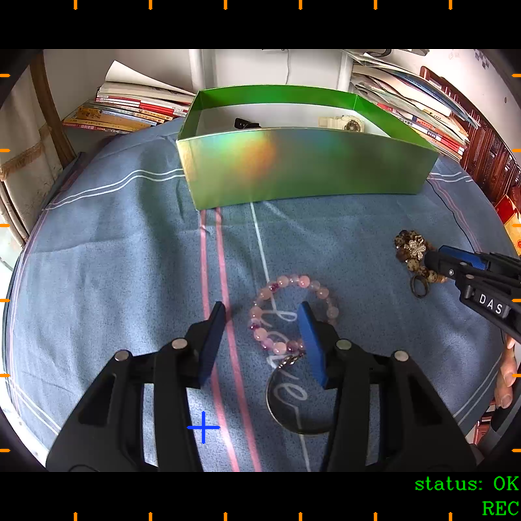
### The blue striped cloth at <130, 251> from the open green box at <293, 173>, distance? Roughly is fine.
about 156 mm

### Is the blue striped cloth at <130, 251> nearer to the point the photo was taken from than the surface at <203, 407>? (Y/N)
N

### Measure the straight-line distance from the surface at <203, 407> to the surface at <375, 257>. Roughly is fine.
about 168 mm

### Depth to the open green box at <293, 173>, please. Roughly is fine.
about 154 mm

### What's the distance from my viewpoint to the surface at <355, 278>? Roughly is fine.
about 139 mm

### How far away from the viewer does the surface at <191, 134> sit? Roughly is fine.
about 155 mm

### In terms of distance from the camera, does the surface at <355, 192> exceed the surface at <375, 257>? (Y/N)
Y

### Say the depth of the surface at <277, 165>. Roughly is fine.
about 145 mm

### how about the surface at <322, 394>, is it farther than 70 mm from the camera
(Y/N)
Y

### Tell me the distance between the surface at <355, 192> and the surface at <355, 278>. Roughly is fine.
about 98 mm

